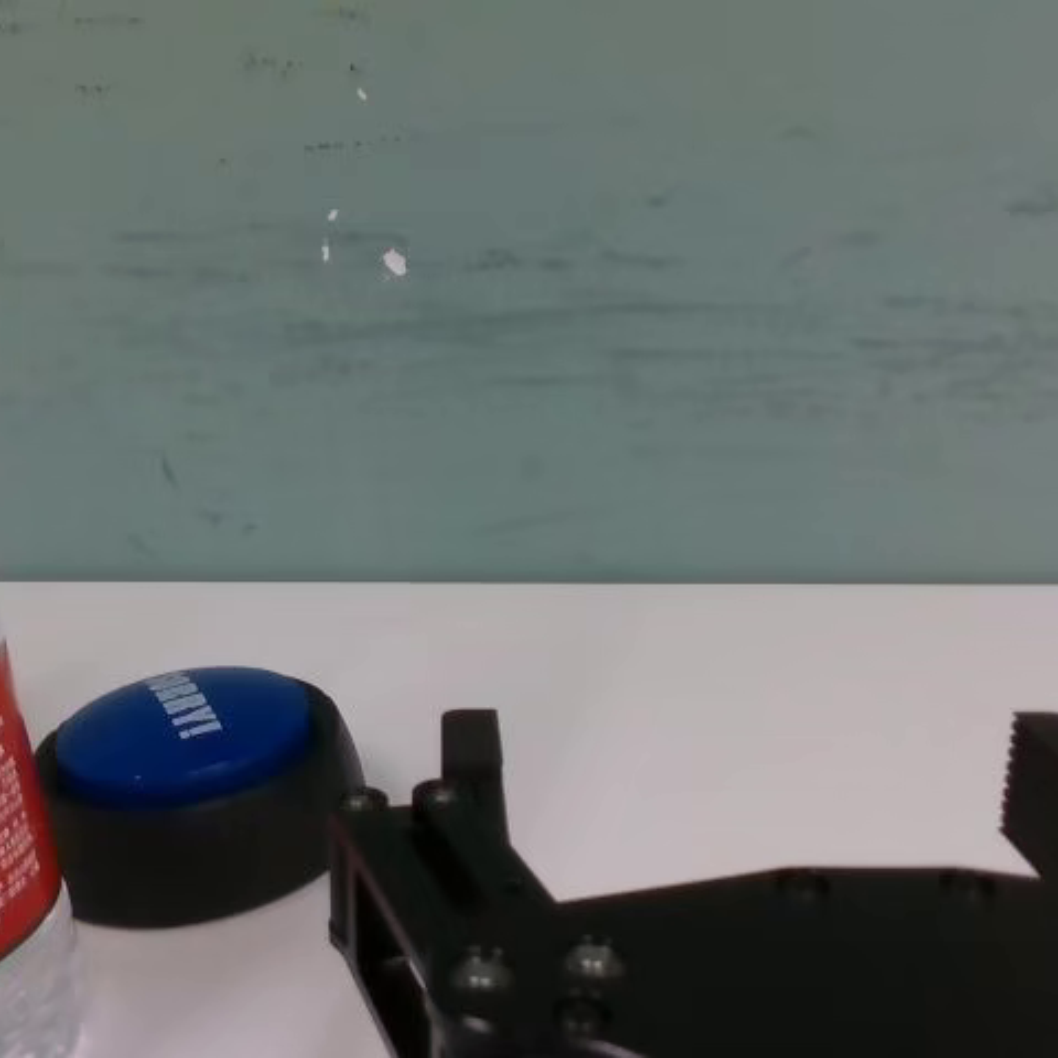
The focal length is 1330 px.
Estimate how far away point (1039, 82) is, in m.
0.410
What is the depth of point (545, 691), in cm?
42.0
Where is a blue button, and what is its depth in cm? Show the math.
Position in the image: (173, 739)
Edges: (60, 769), (306, 707)
Size in pixels = √((306 − 60)² + (769 − 707)²) = 254 px
Physical size ≈ 6.2 cm
Distance = focal length × physical size / size in pixels = 1330 × 6.2 / 254 = 32.5 cm
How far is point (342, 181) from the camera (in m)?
0.478
